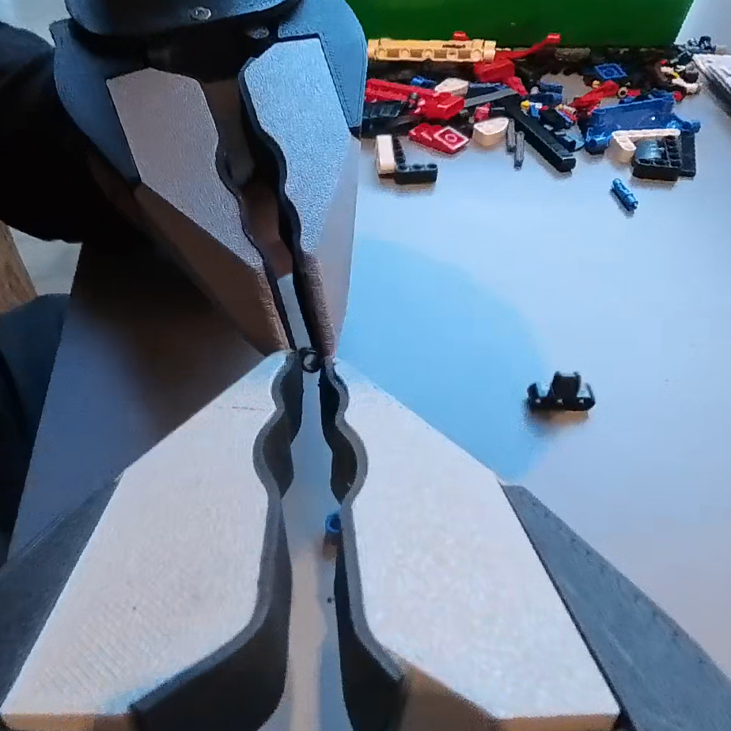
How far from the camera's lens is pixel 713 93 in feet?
1.51

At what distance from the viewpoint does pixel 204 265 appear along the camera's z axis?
0.16m

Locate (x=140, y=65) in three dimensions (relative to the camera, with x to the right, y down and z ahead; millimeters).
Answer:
(-66, -85, 189)

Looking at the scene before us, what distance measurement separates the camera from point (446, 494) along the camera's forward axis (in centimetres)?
9.4

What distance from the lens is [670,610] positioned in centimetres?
18.9

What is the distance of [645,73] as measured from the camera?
1.516 ft

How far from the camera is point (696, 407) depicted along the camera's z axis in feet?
0.82

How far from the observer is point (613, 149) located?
15.68 inches

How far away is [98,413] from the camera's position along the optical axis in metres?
0.24

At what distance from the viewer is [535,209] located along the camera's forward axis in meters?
0.35
